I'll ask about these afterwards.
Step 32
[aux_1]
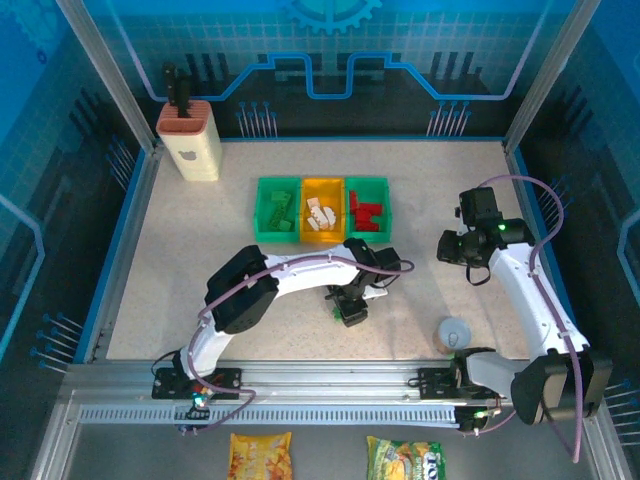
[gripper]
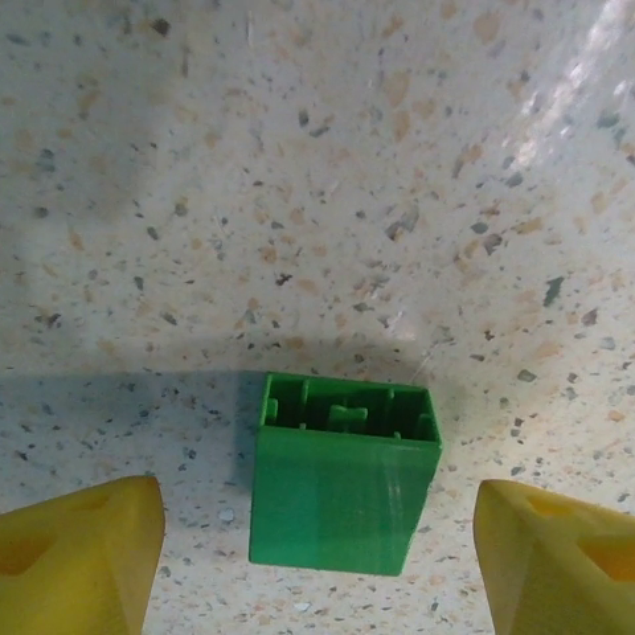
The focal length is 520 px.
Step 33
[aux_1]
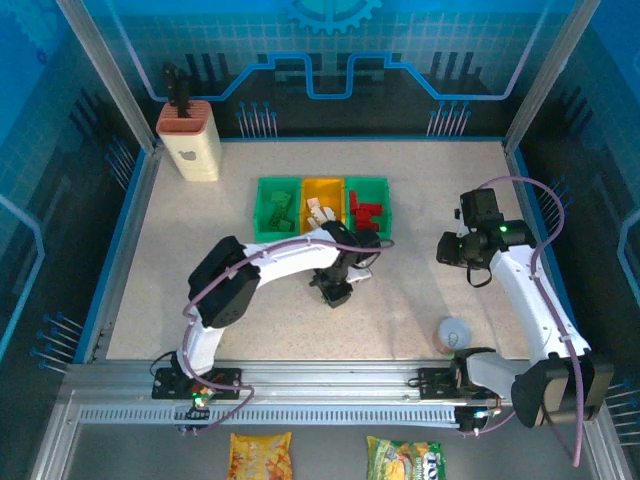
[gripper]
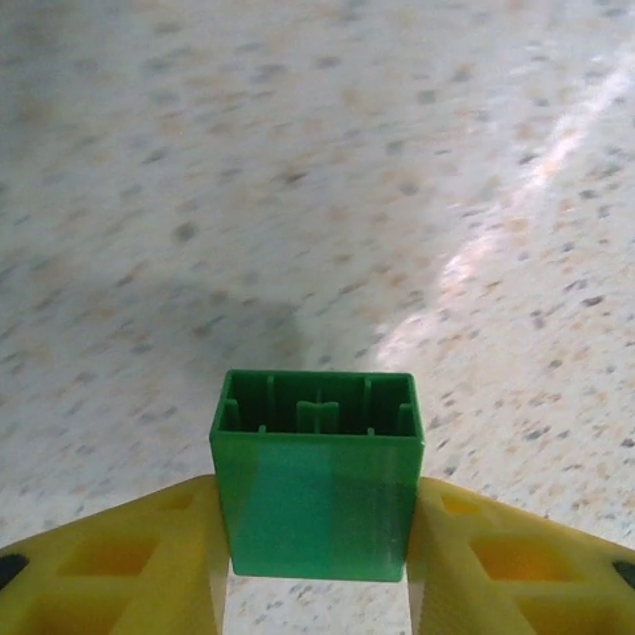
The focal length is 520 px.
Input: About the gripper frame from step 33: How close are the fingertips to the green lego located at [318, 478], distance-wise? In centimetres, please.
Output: About 1.3cm.
